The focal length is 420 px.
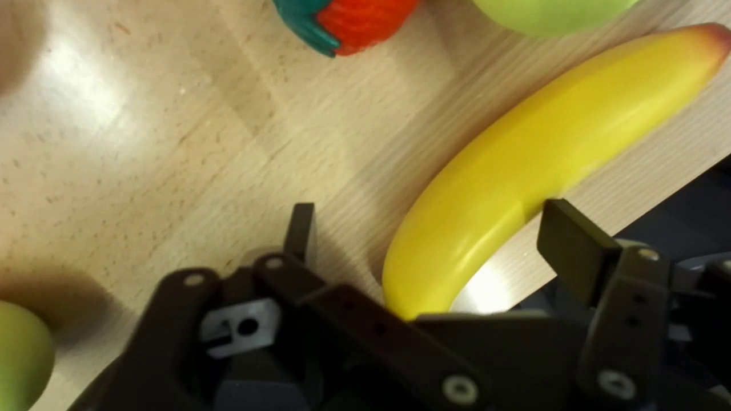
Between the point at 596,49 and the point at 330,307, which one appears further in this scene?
the point at 596,49

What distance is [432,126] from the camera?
0.567 feet

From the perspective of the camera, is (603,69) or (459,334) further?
(603,69)

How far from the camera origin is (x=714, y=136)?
0.618ft

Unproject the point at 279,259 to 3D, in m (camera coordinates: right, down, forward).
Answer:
(-0.023, 0.014, 0.112)

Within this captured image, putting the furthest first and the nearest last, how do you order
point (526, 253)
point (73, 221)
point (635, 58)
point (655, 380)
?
1. point (526, 253)
2. point (73, 221)
3. point (635, 58)
4. point (655, 380)

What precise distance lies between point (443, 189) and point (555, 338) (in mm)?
85

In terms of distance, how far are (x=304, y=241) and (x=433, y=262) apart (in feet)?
0.201

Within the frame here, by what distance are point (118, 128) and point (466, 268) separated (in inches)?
5.73

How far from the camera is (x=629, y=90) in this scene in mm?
144

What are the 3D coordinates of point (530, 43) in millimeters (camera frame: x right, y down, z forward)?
(62, -62, 159)

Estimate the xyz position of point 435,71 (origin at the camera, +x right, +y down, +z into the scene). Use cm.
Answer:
(2.6, -5.3, 16.1)

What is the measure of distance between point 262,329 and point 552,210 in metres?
0.106

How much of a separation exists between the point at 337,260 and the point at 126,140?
0.340 feet

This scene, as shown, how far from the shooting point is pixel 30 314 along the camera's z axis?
0.197 meters

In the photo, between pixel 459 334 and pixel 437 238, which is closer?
pixel 459 334

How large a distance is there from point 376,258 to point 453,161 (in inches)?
2.58

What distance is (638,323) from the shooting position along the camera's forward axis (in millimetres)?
82

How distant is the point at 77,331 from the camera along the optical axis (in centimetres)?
21.5

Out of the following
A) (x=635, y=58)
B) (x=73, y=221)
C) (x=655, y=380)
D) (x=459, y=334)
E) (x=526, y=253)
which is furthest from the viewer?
(x=526, y=253)

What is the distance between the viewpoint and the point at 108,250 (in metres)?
0.190

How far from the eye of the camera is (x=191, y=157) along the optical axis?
0.559 feet

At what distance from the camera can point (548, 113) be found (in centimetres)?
15.1
